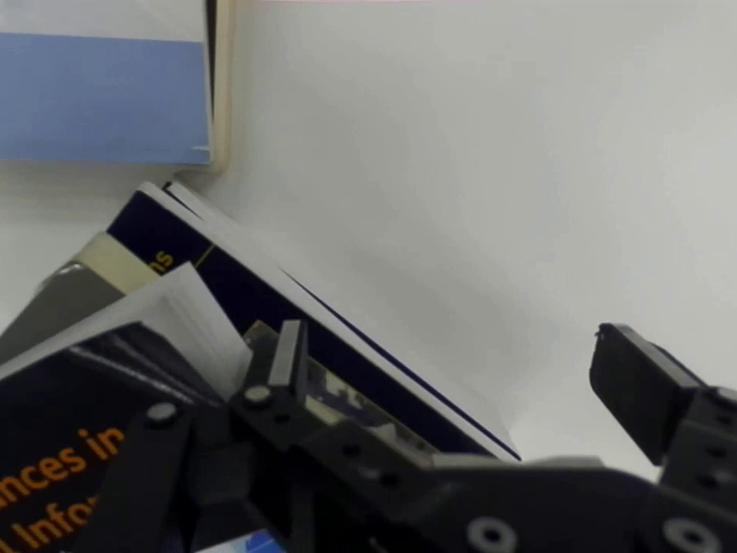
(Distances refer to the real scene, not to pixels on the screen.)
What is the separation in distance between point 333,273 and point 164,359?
5.58 inches

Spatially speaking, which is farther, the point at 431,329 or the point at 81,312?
the point at 431,329

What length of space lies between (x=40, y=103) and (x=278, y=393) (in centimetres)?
15.5

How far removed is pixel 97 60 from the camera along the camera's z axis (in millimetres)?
187

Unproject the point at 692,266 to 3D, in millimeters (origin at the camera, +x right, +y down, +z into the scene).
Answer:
(169, -5, 283)

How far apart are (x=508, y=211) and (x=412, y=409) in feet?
0.349

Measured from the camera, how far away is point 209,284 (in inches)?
7.67

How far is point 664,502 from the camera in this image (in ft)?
0.260

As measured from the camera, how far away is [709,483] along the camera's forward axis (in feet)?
0.284

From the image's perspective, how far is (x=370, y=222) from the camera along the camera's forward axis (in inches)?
9.98

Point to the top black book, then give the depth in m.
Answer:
[29,453], 0.123 m

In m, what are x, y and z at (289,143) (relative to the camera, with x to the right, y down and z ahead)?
(-0.036, -0.060, 0.236)

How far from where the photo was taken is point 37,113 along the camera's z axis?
0.190 meters

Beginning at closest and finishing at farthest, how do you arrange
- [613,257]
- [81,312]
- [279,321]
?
[81,312] < [279,321] < [613,257]

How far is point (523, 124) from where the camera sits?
0.811 ft

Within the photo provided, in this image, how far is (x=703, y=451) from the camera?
0.093 m

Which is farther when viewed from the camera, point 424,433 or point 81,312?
point 424,433

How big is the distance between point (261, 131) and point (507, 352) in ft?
0.562
